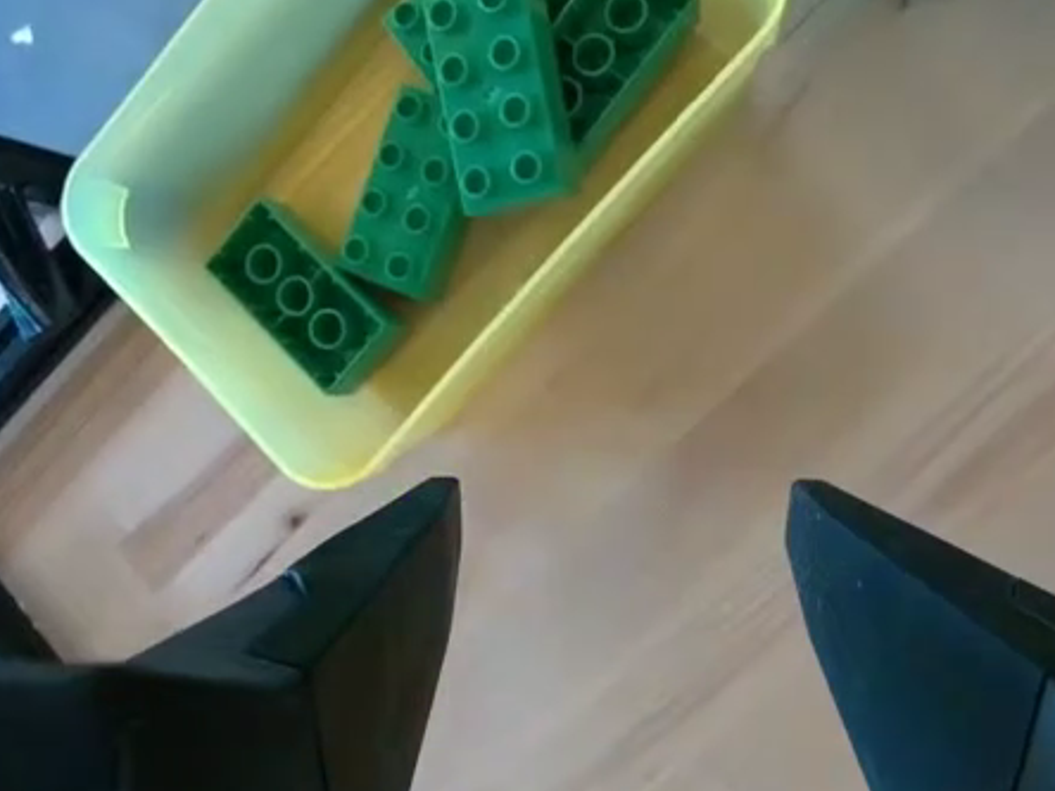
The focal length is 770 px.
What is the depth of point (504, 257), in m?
0.262
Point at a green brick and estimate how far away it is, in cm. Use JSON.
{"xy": [407, 224], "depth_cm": 24.3}
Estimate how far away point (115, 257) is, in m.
0.228
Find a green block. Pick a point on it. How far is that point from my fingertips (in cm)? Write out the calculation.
Where the fingertips would meet: at (640, 519), depth ≈ 11.0 cm
Green block: at (307, 305), depth ≈ 25.7 cm
Ahead = object depth − fingertip depth = 25.7 − 11.0 = 14.7 cm
Right of the fingertips ≈ -9.7 cm
Down from the fingertips ≈ -4.6 cm
Distance = √(ahead² + right² + down²) = √(14.7² + (-9.7)² + (-4.6)²) = 18.2 cm
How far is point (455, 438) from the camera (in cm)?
26.5
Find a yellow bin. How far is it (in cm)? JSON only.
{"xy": [248, 119], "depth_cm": 25.3}
